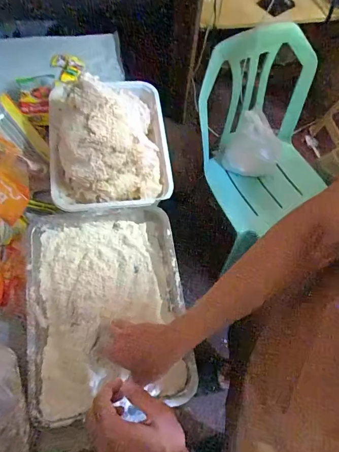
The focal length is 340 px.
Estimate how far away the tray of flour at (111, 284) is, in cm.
59.4
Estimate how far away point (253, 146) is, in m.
1.04
